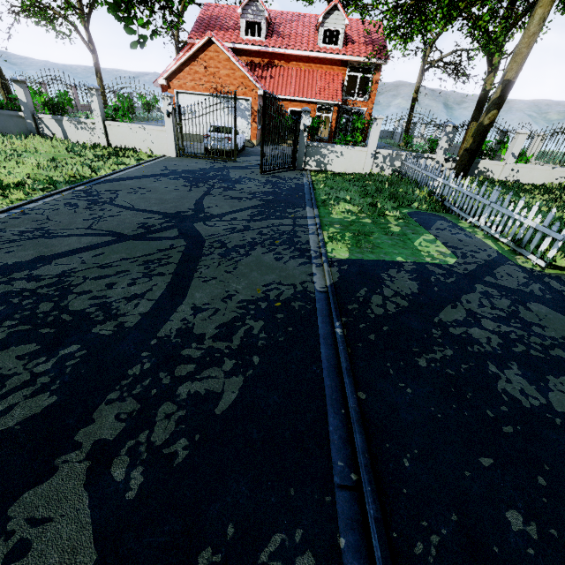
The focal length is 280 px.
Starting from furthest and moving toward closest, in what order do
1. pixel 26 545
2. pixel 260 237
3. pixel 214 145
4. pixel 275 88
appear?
pixel 275 88
pixel 214 145
pixel 260 237
pixel 26 545

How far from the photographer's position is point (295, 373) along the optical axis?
3125 mm

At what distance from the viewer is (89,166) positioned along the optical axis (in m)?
9.77

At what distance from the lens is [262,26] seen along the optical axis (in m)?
21.5

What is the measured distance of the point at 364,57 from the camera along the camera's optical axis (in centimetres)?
2177

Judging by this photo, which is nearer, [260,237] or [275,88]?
[260,237]

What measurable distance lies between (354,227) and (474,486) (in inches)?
232

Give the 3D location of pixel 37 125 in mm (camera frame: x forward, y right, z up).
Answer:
(13461, -11673, 7467)

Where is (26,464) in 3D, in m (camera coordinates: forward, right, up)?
(2.14, -1.93, -1.38)

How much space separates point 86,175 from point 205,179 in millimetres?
3726

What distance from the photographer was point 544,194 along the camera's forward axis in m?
11.4

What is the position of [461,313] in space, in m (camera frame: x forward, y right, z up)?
(4.23, 2.67, -0.47)

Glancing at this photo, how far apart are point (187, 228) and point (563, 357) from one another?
666cm

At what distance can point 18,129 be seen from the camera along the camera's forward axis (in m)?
13.6

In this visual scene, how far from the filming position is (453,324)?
4.00m

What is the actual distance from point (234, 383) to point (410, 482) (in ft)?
5.75

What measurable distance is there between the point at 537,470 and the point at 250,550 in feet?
7.91

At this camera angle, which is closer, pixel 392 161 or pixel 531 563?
pixel 531 563

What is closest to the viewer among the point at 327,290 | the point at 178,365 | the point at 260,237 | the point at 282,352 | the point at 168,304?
the point at 178,365

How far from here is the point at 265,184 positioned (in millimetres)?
10508

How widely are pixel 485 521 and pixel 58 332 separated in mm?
4436

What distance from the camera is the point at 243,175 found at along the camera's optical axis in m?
11.6
